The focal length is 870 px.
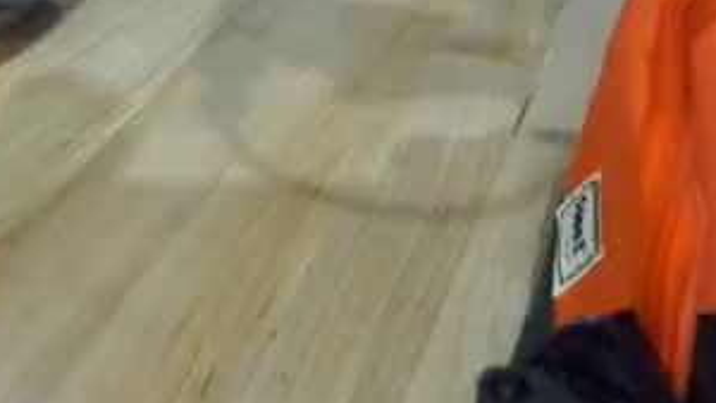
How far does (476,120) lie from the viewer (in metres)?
0.350

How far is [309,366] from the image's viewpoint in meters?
0.255

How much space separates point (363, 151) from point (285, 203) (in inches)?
1.63

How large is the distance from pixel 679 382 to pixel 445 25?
0.274m

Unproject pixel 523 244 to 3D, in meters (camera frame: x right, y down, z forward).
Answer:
(0.058, 0.015, 0.297)

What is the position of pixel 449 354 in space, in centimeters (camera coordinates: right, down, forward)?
(2.8, 4.6, 25.9)

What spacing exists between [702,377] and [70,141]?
0.809ft

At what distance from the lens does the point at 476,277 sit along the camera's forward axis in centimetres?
28.4

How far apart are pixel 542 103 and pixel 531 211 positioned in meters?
0.069

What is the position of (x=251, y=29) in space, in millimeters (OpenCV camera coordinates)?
(-45, -74, 393)

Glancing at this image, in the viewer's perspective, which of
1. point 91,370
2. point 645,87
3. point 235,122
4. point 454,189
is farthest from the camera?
point 235,122

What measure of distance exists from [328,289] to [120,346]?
0.064 metres

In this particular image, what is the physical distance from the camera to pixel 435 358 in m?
0.258

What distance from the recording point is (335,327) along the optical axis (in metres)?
0.267

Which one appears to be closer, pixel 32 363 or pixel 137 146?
pixel 32 363

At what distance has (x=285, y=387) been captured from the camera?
0.249 metres

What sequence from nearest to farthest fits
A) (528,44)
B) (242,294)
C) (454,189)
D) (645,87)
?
(645,87)
(242,294)
(454,189)
(528,44)

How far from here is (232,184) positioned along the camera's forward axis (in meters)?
0.316

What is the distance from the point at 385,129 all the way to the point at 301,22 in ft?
0.276

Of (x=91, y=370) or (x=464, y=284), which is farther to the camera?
(x=464, y=284)

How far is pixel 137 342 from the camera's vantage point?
0.260 meters

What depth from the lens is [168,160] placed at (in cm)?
32.3

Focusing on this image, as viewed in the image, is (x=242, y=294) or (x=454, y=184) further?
(x=454, y=184)
